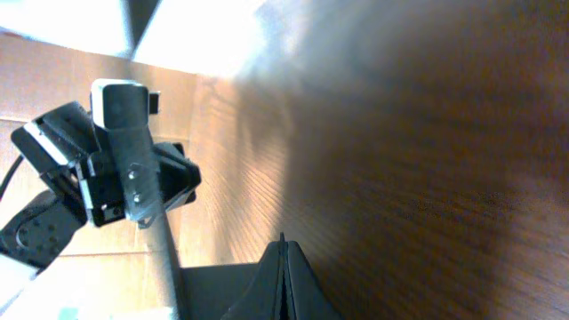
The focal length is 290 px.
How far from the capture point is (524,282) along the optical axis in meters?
0.090

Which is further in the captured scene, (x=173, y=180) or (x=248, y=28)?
(x=248, y=28)

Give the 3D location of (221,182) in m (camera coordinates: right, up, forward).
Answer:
(-0.099, -0.039, 0.476)

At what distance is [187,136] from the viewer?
3.023 ft

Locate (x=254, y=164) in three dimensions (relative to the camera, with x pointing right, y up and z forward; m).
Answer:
(-0.031, -0.006, 0.331)

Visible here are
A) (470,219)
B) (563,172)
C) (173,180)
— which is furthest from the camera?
(173,180)

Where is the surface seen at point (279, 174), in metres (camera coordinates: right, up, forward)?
(-0.002, -0.015, 0.265)

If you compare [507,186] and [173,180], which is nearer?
[507,186]

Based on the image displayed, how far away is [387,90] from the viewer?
14.8cm

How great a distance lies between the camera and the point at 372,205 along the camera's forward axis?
0.501ft

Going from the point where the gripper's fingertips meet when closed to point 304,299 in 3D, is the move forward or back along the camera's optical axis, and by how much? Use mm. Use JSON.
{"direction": "back", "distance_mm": 37}

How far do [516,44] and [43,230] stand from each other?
0.390m

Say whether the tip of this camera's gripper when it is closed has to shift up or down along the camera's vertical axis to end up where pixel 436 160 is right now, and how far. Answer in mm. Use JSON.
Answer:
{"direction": "up", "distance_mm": 34}

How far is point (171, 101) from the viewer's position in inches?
34.96

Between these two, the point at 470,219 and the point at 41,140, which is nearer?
the point at 470,219

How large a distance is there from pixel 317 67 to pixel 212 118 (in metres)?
0.415

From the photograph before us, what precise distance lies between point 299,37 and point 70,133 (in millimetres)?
246

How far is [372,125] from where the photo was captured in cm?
15.7

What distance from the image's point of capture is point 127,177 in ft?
0.823

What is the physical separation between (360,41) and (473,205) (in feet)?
0.366

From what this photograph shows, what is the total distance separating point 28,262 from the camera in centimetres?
29.1

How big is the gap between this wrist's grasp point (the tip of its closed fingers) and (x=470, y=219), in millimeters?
72

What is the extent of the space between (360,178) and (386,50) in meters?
0.070

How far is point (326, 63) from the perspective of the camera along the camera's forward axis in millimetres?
203

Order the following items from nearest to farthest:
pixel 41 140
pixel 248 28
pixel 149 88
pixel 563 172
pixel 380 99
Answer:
pixel 563 172 → pixel 380 99 → pixel 41 140 → pixel 248 28 → pixel 149 88

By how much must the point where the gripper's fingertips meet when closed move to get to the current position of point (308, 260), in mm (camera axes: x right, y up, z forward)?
(20, -38, 113)

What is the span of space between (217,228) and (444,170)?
0.416 metres
